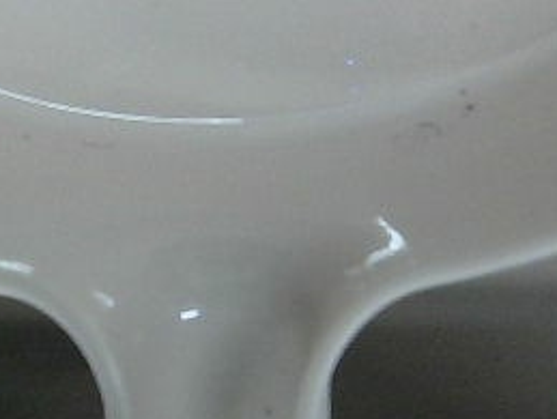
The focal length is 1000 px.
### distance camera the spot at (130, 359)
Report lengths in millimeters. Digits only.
152

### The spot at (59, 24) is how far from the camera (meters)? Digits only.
0.190

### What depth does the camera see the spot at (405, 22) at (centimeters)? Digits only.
19.2

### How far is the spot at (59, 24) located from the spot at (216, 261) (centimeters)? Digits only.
6.0

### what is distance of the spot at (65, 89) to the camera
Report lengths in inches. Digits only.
7.5

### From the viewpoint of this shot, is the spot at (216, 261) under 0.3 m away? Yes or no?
yes

